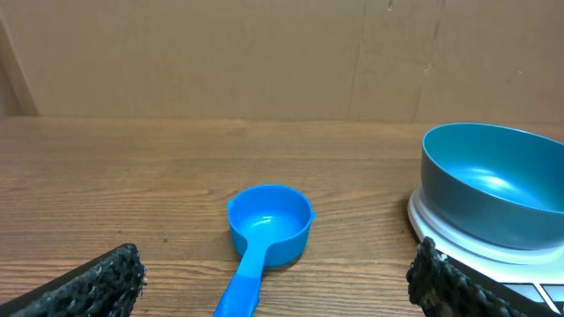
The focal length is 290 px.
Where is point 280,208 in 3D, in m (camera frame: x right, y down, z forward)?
(-0.003, 0.057, 0.330)

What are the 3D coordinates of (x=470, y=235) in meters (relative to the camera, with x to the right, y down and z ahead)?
(0.183, 0.075, 0.277)

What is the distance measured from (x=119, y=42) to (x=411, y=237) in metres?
0.588

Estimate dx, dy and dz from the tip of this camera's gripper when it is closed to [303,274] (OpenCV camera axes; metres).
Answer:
(0.021, 0.081, 0.188)

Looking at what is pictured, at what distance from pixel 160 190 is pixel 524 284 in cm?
41.7

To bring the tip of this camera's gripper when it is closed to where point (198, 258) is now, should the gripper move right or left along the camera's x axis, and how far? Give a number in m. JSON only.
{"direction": "left", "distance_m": 0.087}

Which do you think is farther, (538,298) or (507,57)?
(507,57)

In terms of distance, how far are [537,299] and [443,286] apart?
25.1 cm

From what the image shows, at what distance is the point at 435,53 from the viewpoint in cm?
55.6

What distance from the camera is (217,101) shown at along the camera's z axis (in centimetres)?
59.6

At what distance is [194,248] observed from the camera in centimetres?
30.7

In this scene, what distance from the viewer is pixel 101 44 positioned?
1.754 feet

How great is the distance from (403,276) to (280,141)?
315mm

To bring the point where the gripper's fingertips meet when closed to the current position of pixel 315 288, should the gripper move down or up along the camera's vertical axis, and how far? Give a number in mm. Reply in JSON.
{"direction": "down", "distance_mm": 89}

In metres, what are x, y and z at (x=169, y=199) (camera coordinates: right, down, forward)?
(-0.150, 0.053, 0.378)

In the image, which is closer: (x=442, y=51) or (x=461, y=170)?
(x=461, y=170)

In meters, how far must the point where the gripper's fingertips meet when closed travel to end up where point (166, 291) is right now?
0.219

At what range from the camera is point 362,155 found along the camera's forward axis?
1.614 feet

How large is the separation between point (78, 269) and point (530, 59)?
0.771 m

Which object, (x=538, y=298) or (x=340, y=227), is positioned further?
(x=340, y=227)

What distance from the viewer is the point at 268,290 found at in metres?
0.268

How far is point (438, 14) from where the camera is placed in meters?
0.522

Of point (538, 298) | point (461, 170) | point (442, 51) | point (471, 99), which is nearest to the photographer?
point (538, 298)

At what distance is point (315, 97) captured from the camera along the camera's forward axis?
59.6 cm

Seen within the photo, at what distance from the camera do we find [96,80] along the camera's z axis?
56.9 cm

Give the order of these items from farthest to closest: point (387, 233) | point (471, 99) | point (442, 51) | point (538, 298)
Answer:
point (471, 99), point (442, 51), point (387, 233), point (538, 298)

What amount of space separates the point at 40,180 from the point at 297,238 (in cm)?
39.1
